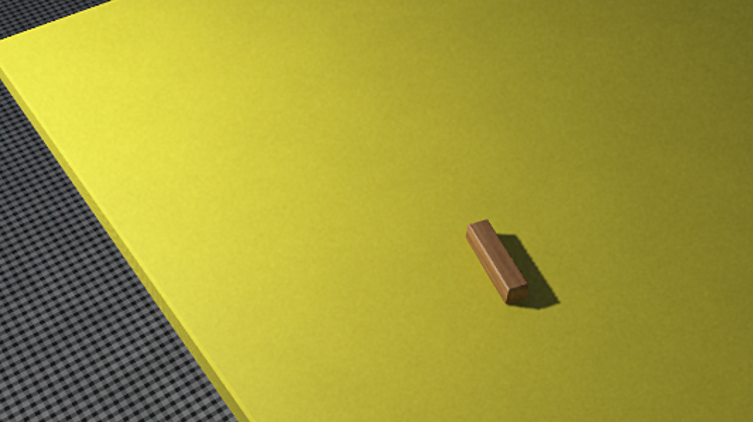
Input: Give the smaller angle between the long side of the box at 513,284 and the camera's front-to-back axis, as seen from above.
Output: 22°
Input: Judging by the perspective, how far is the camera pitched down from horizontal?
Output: 47°
